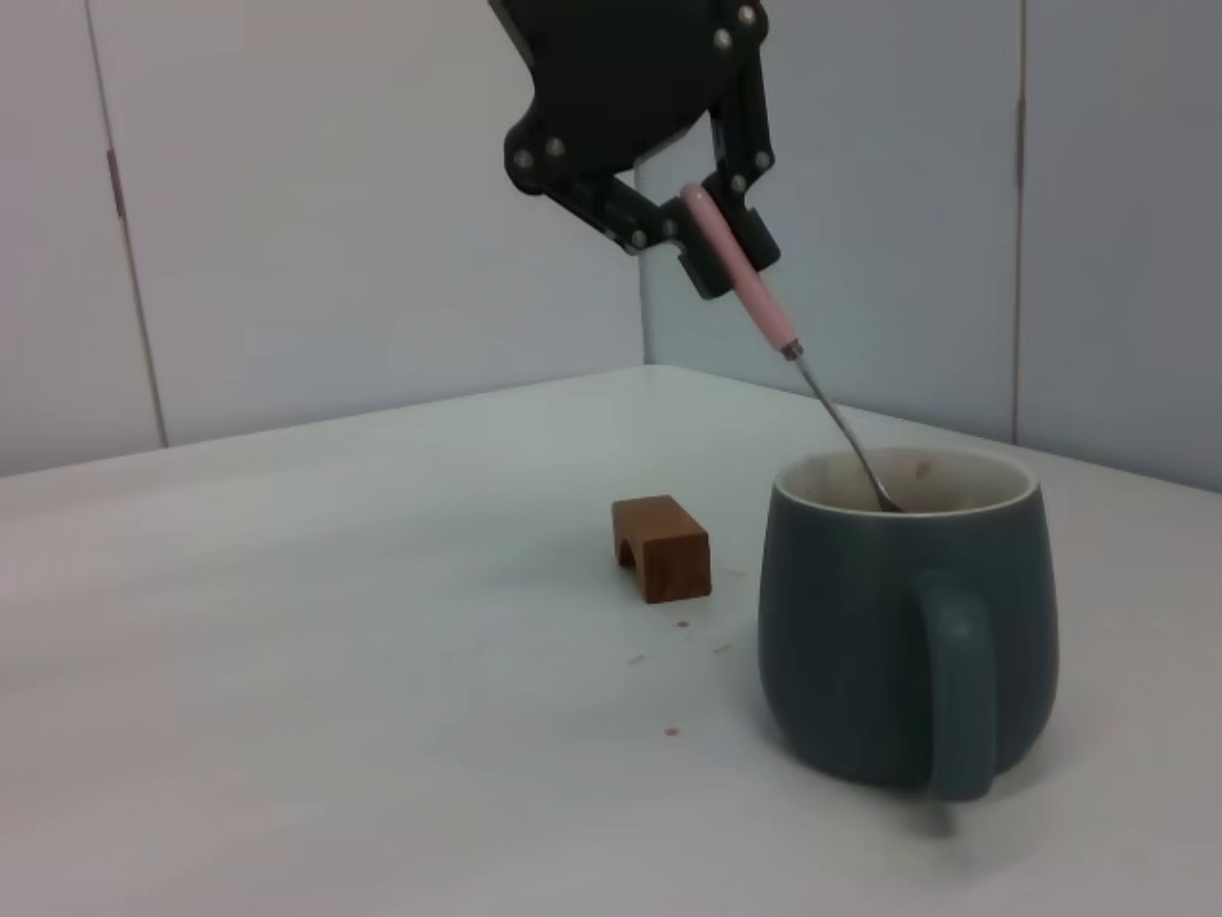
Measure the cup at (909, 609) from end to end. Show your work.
True span ≈ 10.8 cm
Opposite edges: (909, 449), (909, 788)
Span in the image = 788 - 449 = 339 px
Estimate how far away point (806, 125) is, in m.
0.80
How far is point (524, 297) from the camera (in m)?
0.97
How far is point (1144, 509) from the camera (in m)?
0.58
